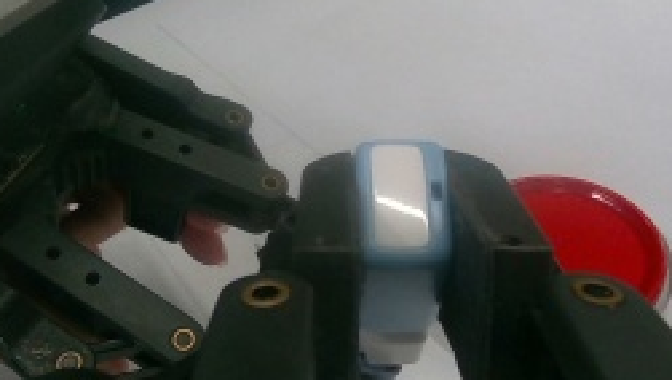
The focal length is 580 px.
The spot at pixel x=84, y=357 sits 11.3 centimeters from the camera.
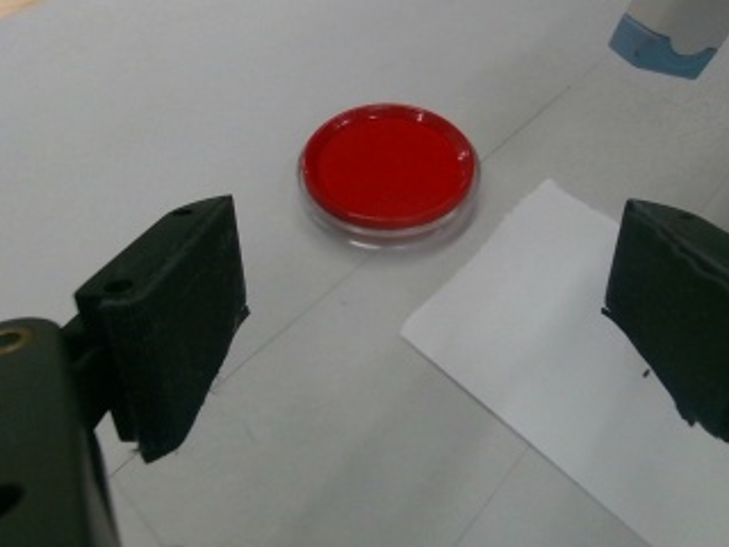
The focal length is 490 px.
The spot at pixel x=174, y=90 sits 27.1 centimeters from the camera.
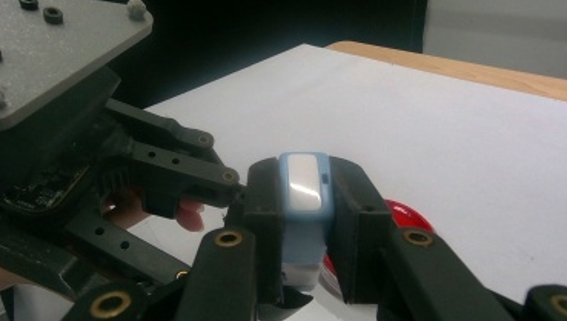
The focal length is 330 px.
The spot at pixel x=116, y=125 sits 13.0 centimeters from the camera.
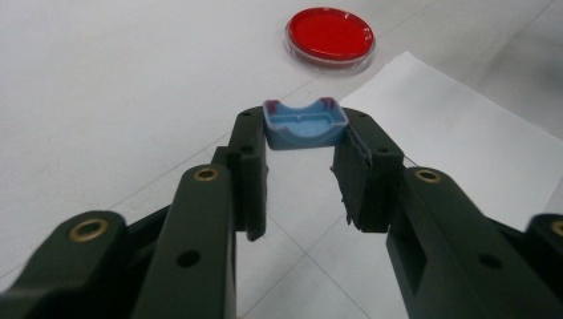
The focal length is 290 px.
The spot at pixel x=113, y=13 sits 26.4 centimeters from the camera.
